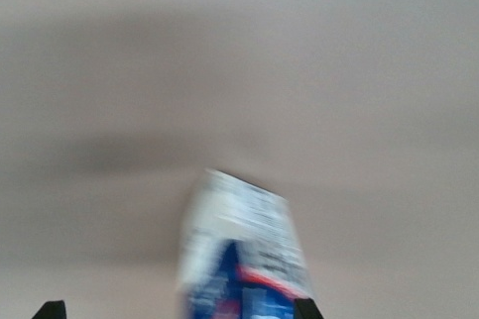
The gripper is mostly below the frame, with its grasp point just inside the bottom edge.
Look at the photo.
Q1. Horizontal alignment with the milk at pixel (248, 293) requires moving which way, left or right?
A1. right

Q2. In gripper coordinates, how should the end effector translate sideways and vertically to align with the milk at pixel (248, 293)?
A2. 0.040 metres to the right, then 0.035 metres down

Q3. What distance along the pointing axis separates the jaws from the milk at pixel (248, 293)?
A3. 0.086 metres

